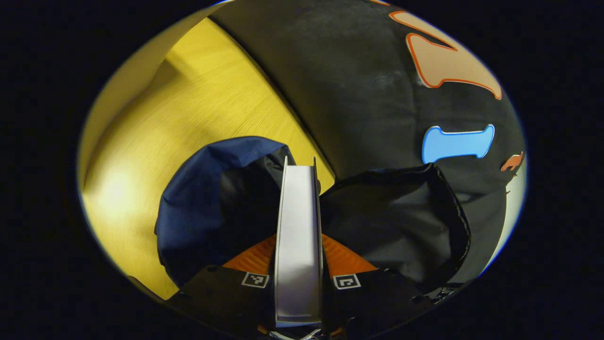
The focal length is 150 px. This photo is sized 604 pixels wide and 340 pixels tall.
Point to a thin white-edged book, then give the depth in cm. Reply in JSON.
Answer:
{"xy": [298, 222], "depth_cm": 11.7}

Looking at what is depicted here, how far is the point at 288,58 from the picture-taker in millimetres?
220

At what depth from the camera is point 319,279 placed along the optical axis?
3.11 inches

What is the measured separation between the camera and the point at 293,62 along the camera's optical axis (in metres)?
0.23

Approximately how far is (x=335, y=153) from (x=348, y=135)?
0.11m

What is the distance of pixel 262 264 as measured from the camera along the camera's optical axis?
0.08m

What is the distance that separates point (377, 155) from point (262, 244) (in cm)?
41.1

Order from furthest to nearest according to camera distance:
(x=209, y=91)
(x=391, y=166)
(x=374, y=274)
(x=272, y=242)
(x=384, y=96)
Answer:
(x=391, y=166) → (x=384, y=96) → (x=209, y=91) → (x=272, y=242) → (x=374, y=274)

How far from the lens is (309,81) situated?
26.5cm

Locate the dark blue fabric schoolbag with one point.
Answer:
(203, 198)

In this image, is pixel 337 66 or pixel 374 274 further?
pixel 337 66

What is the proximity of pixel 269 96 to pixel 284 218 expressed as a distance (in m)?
0.32

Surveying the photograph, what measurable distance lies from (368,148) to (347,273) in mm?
390

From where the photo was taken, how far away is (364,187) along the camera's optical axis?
0.682 ft

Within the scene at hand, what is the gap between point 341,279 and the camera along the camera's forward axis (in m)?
0.06

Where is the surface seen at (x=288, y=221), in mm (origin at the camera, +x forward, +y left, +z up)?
(118, 11, -44)

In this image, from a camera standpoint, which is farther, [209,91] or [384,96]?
[384,96]

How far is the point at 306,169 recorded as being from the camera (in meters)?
0.16

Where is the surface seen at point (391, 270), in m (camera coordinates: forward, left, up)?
(0.061, -0.054, -0.066)

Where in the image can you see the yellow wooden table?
[188, 104]
